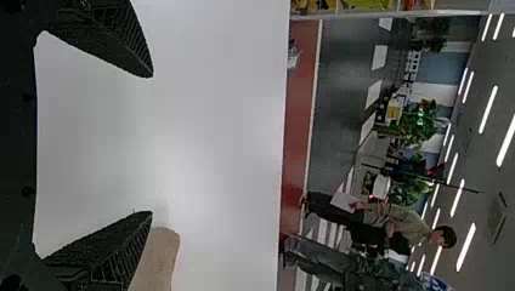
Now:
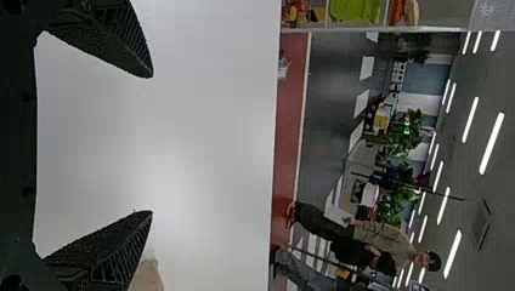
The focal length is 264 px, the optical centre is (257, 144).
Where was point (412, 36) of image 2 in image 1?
[428, 24]
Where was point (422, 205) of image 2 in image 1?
[435, 197]
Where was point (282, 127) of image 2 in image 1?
[292, 118]
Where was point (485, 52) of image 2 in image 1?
[506, 38]
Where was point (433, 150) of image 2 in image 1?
[447, 142]
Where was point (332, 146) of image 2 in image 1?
[342, 137]
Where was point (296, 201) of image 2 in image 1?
[308, 193]
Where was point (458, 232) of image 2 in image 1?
[472, 224]
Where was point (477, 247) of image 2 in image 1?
[492, 240]
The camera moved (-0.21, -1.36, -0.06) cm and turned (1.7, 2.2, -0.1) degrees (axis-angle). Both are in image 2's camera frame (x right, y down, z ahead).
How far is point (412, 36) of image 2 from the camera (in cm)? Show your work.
In image 1: (428, 24)
Lens distortion: small
With the camera's turn undone = (428, 24) rotated by (-1.7, -2.2, 0.1) degrees = (412, 36)
Shift in x = 412 − 412 = 0 px, too small to triangulate
Depth ≈ 791.2 cm
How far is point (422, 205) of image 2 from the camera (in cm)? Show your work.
In image 1: (435, 197)
Lens distortion: small
With the camera's turn undone = (435, 197) rotated by (-1.7, -2.2, 0.1) degrees = (422, 204)
Shift in y = 204 − 205 = -1 px, too small to triangulate
Depth ≈ 797.5 cm
